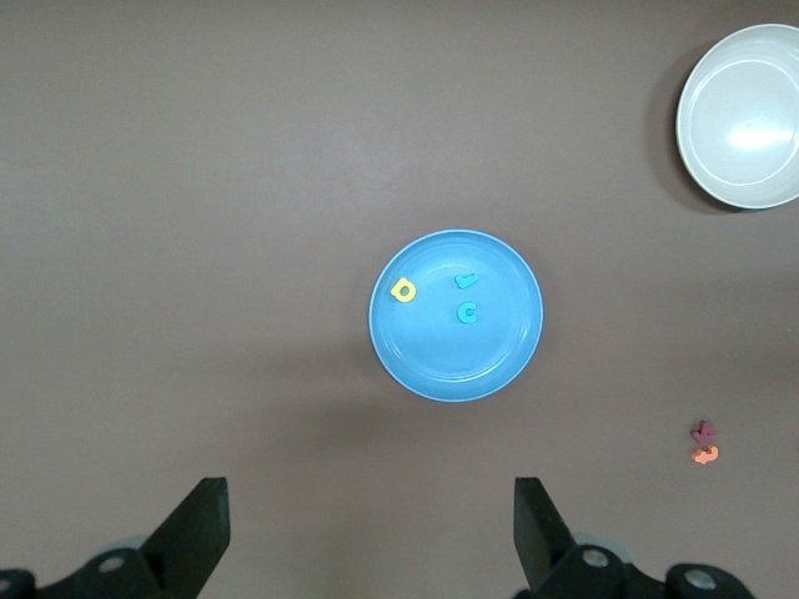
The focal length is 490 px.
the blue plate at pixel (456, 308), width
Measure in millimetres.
Around 196 mm.
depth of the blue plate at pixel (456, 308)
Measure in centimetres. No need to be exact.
Around 56 cm.
